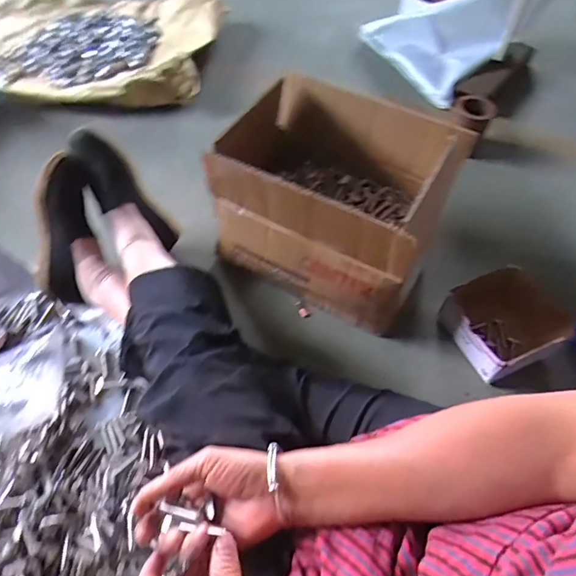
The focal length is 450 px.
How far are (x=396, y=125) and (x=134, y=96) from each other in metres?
0.660

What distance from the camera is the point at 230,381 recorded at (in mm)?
477

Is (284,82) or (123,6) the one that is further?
(123,6)

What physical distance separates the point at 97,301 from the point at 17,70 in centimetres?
82.2

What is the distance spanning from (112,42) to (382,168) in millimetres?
899

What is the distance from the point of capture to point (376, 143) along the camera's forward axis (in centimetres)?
74.4

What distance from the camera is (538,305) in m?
0.768

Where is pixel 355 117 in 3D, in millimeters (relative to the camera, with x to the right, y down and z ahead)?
(109, -273, 725)

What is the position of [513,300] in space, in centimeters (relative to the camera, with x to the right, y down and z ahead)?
(38.8, 2.2, 77.0)

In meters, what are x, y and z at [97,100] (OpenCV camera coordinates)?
(-0.458, -0.450, 1.077)

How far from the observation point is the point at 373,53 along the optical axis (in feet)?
3.998

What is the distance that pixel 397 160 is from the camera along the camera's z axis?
0.757 m

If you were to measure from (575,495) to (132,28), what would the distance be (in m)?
1.413

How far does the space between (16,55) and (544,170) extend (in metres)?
1.388

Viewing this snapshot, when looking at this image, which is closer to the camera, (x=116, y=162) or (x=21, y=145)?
(x=116, y=162)

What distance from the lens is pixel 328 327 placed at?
0.782m

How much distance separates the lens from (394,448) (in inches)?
13.74

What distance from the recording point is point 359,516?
1.145ft

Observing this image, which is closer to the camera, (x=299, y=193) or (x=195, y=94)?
(x=299, y=193)

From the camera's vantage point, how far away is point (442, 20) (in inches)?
44.09

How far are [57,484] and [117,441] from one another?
0.093 metres

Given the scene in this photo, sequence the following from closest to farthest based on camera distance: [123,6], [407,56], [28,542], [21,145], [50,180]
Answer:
[28,542] → [50,180] → [21,145] → [407,56] → [123,6]

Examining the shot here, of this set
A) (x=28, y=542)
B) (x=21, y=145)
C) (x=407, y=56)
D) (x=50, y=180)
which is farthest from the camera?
(x=407, y=56)
